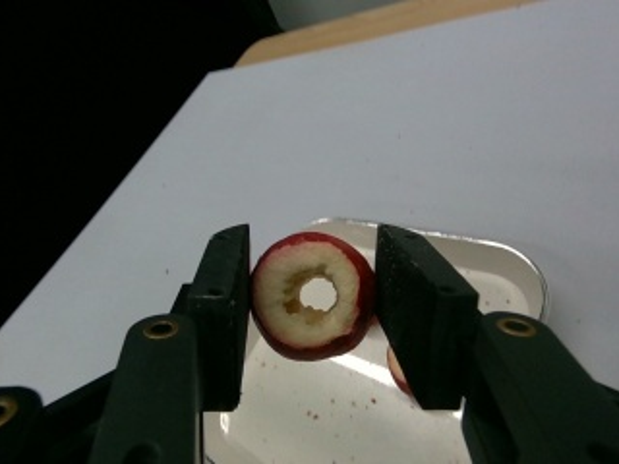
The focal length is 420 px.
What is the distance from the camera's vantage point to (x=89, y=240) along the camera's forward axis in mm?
468

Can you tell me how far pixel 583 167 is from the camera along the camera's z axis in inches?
8.78

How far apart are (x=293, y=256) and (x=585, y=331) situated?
0.154 m

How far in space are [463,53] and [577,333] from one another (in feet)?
0.766

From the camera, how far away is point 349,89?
1.247ft

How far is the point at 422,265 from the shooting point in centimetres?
7.9

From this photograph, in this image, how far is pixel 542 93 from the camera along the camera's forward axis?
26.6 cm

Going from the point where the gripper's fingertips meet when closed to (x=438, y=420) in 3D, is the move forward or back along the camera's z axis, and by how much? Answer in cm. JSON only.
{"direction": "forward", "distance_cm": 6.8}

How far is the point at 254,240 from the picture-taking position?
12.52 inches

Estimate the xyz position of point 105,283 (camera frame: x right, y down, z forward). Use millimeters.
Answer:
(-198, 50, 393)

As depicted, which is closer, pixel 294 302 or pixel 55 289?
pixel 294 302

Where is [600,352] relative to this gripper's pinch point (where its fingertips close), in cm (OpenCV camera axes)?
(11.3, 4.1, 5.9)

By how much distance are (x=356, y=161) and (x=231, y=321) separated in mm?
258

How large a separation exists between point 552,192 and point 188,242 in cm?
27.0

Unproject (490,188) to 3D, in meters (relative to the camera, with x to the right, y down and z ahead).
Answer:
(0.100, -0.024, 0.243)

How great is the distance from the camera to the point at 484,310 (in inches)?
7.87

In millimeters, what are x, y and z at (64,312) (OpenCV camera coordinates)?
(-243, 80, 399)

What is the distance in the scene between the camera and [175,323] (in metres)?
0.068

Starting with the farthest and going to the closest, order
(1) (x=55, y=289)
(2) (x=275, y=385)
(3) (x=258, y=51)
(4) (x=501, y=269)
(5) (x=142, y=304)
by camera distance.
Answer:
(3) (x=258, y=51) > (1) (x=55, y=289) > (5) (x=142, y=304) > (2) (x=275, y=385) > (4) (x=501, y=269)

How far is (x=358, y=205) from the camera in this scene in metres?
0.286

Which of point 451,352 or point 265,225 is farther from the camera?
point 265,225

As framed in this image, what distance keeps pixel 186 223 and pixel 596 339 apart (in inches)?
12.29

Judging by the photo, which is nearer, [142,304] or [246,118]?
[142,304]

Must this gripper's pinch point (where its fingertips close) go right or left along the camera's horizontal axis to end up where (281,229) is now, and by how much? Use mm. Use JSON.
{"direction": "left", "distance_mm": 21}

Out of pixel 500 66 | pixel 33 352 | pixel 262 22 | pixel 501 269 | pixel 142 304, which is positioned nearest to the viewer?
pixel 501 269

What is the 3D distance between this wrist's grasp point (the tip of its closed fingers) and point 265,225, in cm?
21.4

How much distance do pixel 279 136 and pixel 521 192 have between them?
0.734 ft
